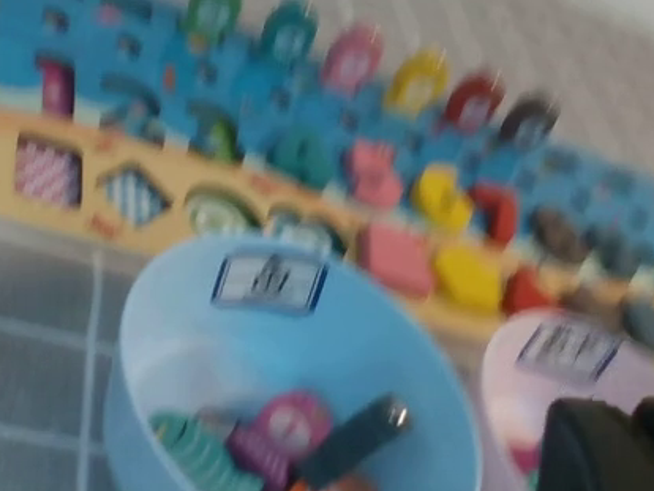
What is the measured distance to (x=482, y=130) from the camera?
537 mm

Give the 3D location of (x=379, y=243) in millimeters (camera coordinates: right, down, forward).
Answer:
(22, -1, 400)

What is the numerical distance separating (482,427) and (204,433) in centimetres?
9.1

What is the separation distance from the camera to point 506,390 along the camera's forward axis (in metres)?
0.379

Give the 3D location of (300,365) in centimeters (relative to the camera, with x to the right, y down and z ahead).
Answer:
(-0.9, 4.2, 33.5)

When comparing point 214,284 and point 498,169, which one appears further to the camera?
point 498,169

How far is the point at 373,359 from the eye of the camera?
0.327m

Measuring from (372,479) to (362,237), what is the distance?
0.122 meters

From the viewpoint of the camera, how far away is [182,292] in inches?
11.97

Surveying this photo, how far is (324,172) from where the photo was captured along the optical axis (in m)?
0.414

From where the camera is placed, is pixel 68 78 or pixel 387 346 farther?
pixel 68 78

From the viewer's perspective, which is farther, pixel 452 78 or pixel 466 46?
pixel 466 46

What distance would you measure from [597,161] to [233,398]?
0.349m

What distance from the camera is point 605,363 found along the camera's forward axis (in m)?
0.387

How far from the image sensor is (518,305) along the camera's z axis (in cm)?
42.5

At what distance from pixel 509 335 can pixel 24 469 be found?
0.581 ft

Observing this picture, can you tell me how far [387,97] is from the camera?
1.656 ft

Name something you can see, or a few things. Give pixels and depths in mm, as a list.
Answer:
- bowl (171, 351): 312 mm
- board (11, 177): 327 mm
